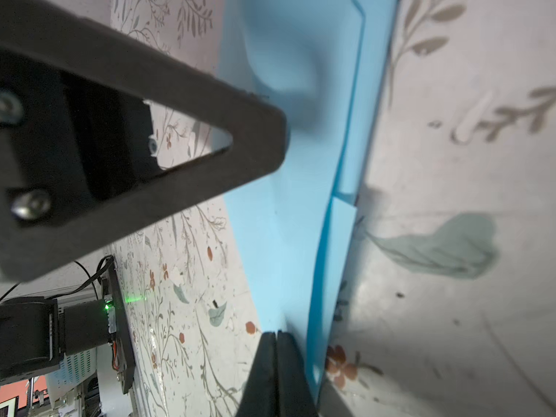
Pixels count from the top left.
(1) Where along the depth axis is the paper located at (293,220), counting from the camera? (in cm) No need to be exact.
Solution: approx. 9 centimeters
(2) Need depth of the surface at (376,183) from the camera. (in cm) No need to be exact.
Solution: approx. 7 centimeters
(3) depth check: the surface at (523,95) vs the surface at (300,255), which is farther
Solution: the surface at (300,255)
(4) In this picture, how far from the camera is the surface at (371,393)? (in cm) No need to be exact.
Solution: approx. 7 centimeters
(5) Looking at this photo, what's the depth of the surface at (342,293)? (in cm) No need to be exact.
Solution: approx. 8 centimeters
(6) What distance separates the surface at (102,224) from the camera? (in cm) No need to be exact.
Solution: approx. 6 centimeters
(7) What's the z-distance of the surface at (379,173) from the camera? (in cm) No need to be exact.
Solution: approx. 7 centimeters
